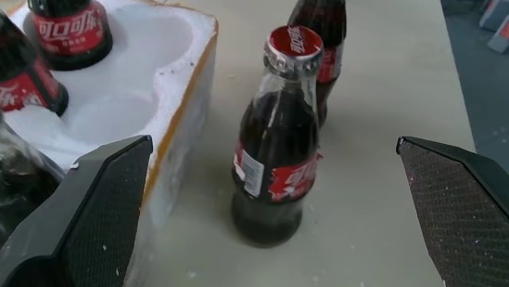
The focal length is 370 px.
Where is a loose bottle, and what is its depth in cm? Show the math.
Location: (280, 148)
Opposite edges: (240, 125), (318, 142)
Size in pixels = sqrt((318 - 240)**2 + (142 - 125)**2) = 80 px
Actual size ~ 4.8 cm
Distance = focal length * actual size / size in pixels = 370 * 4.8 / 80 = 22.2 cm
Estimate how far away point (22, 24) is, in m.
0.286
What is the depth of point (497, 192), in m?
0.067
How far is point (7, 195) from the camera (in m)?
0.154
